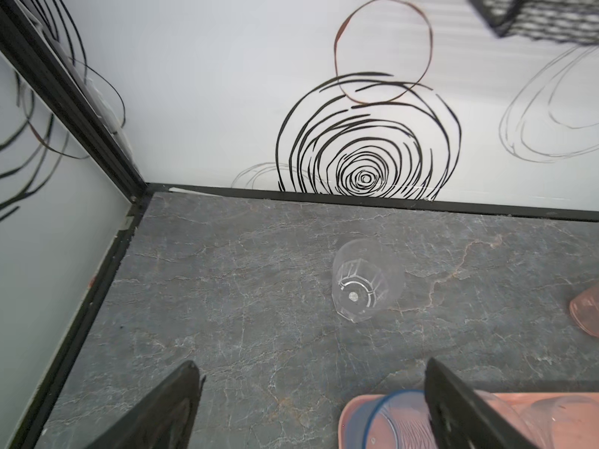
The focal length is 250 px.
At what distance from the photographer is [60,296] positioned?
1.247ft

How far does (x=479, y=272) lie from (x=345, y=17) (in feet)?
1.270

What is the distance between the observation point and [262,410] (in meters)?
0.296

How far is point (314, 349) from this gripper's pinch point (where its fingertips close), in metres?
0.258

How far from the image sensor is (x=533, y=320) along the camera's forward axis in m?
0.344

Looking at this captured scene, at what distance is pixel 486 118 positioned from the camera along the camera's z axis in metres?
0.361

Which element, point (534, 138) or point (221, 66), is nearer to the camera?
point (221, 66)

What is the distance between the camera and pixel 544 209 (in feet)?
1.536

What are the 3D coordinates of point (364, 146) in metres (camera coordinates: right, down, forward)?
(0.109, -0.122, 0.418)

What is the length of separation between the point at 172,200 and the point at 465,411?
1.587ft

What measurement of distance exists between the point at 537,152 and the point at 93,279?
0.753m

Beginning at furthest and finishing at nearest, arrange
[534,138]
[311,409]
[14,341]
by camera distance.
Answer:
[534,138] > [14,341] > [311,409]

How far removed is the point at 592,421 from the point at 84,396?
23.88 inches

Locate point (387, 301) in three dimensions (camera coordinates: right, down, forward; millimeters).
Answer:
(129, 106, 360)

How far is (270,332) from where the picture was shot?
1.122 feet

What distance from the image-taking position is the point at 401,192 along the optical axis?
48.3cm

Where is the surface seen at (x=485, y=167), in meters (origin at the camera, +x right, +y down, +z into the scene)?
(0.326, -0.093, 0.422)

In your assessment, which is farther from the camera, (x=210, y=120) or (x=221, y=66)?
(x=210, y=120)

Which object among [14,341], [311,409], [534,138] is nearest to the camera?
[311,409]

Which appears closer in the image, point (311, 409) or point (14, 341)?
point (311, 409)

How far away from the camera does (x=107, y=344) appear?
0.336 meters

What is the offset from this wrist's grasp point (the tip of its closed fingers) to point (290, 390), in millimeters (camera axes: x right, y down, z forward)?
(-15, 138, 213)

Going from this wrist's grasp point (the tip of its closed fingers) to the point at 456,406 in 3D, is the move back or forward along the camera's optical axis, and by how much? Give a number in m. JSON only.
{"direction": "back", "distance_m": 0.024}

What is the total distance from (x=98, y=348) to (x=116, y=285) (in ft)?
0.257

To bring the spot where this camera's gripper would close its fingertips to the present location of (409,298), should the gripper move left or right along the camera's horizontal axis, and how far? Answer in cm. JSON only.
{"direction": "right", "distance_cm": 16.0}

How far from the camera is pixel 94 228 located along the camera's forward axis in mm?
432

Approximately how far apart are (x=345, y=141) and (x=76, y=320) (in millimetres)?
485
